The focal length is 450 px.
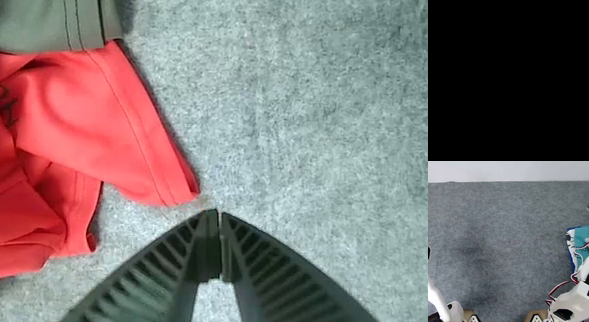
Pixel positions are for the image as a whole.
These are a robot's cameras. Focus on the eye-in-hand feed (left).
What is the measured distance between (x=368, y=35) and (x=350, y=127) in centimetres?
5.0

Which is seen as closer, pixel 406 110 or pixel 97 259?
pixel 406 110

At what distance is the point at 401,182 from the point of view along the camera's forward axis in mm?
240

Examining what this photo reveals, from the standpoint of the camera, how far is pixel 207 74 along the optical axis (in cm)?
25.9

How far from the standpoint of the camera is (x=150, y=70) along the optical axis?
0.876ft

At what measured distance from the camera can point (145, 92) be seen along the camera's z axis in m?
0.262

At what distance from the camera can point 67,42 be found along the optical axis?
252 millimetres

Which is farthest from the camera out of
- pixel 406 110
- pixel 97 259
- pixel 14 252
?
pixel 97 259

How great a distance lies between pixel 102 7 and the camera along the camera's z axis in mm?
244

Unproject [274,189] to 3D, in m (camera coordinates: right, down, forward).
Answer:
(0.034, 0.016, 0.258)

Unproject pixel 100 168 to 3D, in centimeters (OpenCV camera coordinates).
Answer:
(-6.5, 0.4, 26.3)

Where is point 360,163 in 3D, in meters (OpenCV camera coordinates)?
(0.081, 0.001, 0.244)

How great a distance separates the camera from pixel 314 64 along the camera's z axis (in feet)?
0.799

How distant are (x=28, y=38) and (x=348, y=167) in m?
0.189

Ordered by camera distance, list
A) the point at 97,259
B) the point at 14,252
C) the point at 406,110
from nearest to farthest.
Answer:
the point at 406,110
the point at 14,252
the point at 97,259

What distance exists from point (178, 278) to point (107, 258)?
199 millimetres

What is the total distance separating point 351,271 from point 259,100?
109 millimetres

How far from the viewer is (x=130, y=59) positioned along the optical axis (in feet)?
0.881

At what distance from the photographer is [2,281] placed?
311 mm

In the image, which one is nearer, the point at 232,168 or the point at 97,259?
the point at 232,168

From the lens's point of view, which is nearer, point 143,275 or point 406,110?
point 143,275

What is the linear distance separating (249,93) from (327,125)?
0.047m

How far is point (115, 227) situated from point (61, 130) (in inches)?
2.70
